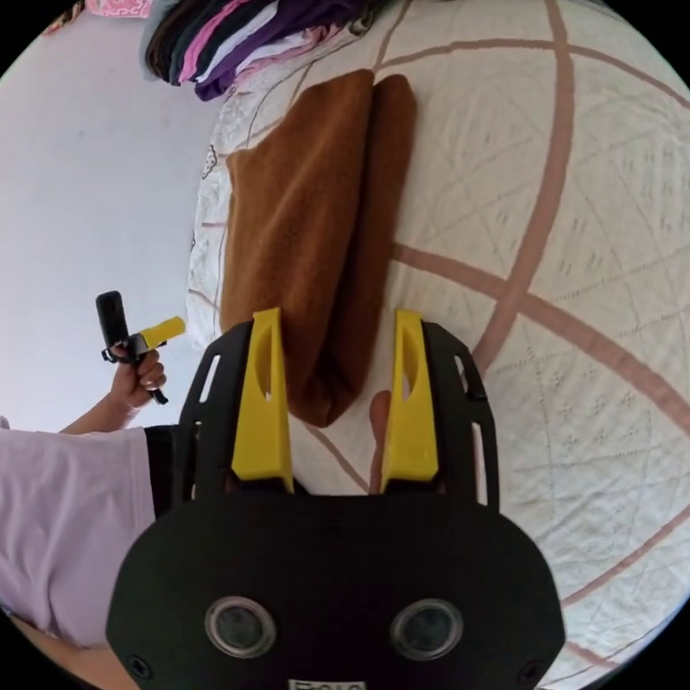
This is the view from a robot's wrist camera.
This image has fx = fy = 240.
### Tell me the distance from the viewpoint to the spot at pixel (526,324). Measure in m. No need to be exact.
0.13 m.

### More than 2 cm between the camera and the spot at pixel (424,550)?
Yes.

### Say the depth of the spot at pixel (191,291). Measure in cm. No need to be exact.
77 cm.

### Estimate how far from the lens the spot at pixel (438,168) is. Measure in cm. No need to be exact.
15 cm.

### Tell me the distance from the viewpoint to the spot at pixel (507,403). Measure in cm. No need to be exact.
14 cm.

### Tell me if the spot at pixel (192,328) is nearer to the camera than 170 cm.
Yes.

